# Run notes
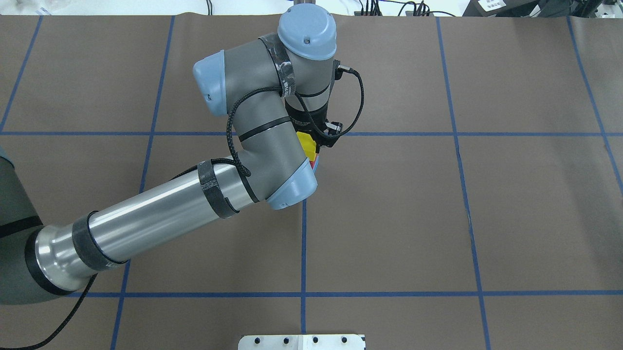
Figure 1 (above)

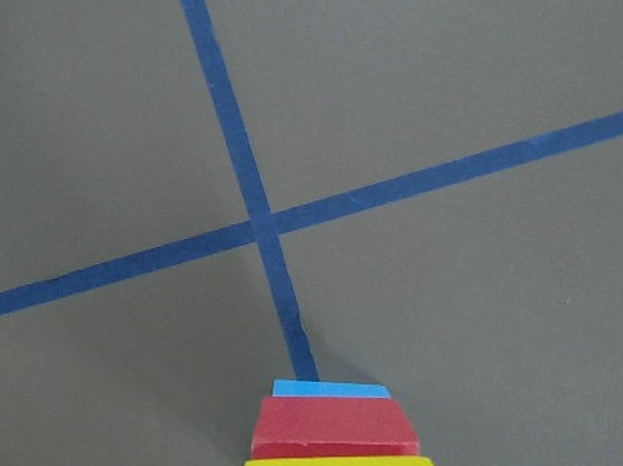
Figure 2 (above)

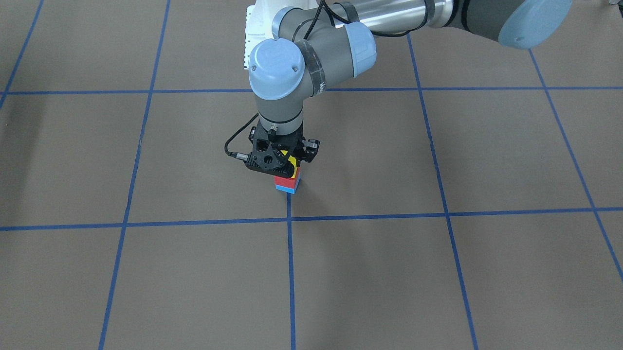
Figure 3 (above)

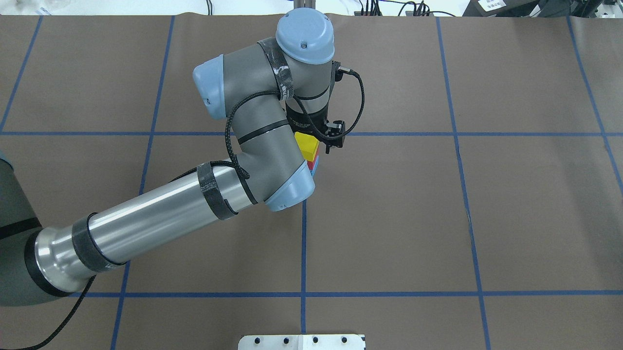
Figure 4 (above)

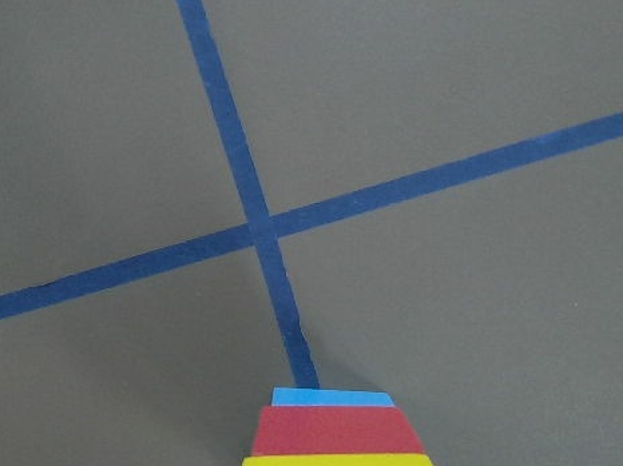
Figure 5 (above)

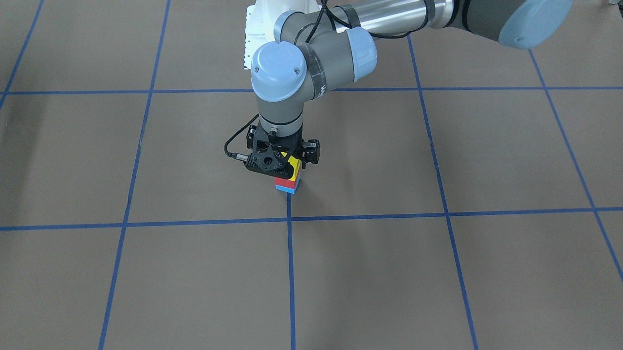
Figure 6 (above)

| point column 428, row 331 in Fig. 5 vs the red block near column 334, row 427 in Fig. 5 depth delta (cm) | 7.3 |
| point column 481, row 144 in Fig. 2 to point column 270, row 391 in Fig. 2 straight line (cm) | 14.4 |
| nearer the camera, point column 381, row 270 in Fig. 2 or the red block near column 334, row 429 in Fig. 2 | red block near column 334, row 429 in Fig. 2 |
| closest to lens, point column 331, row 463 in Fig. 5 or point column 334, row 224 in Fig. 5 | point column 331, row 463 in Fig. 5 |
